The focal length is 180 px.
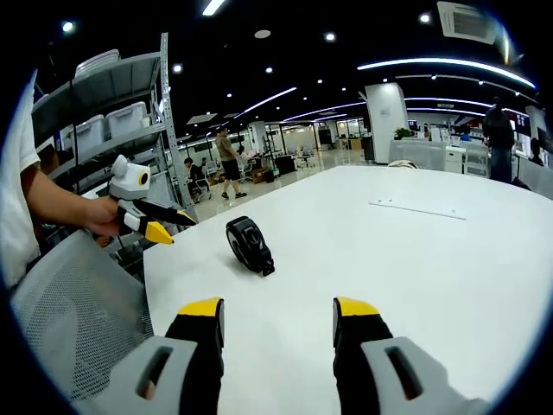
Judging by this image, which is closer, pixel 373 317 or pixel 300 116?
pixel 373 317

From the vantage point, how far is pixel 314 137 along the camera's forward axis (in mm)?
5166

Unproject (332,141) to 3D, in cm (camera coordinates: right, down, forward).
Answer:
(163.0, -223.1, 521.3)

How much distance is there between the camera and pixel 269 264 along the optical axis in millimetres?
301

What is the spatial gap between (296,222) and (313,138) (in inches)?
211.97

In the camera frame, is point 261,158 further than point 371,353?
Yes

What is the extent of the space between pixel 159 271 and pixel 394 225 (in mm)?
549

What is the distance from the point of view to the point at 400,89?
349.6cm

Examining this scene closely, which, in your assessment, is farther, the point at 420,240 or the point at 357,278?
the point at 420,240

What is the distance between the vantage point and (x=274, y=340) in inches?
6.91

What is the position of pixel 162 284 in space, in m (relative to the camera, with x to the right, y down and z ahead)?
(-0.242, 0.147, 0.299)

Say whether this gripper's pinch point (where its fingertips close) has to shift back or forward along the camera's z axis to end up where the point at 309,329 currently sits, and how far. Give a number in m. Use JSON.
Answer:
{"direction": "forward", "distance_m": 0.056}

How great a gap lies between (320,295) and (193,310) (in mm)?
190

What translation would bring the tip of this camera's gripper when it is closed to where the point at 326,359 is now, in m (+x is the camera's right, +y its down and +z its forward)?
(0.044, 0.088, 0.014)

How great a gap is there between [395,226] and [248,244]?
306 mm

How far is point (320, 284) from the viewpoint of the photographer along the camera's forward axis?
0.816ft

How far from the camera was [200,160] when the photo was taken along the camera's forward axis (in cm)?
523.3

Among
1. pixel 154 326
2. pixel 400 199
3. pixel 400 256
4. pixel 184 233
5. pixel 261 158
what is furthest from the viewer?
pixel 261 158

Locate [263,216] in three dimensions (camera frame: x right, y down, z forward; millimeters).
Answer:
(-50, 10, 547)

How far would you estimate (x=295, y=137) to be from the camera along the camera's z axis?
17.342ft

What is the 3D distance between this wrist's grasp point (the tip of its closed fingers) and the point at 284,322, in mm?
103

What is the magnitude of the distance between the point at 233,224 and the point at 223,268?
9.7cm

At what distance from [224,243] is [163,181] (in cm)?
93.3

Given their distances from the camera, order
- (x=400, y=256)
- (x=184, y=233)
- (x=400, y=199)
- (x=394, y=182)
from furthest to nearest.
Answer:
(x=394, y=182), (x=184, y=233), (x=400, y=199), (x=400, y=256)

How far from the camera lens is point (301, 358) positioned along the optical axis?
0.481 ft

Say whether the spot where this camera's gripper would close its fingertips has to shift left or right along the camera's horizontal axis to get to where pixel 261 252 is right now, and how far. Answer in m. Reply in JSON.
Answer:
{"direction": "left", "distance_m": 0.035}

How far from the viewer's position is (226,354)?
0.16m
